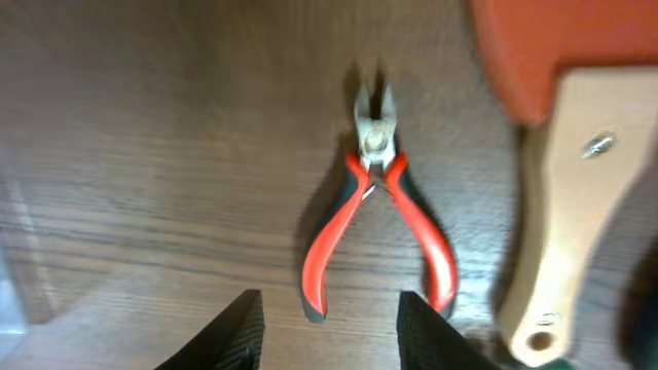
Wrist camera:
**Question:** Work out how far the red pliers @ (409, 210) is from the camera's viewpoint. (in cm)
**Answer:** around 13.2 cm

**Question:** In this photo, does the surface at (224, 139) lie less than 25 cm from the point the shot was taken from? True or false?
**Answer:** true

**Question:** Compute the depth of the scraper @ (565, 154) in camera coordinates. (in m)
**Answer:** around 0.116 m

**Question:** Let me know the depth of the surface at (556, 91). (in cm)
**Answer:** around 11.1 cm

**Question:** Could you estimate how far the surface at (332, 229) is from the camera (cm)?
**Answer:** around 13.8 cm

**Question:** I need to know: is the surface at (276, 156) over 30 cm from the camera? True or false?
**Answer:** false

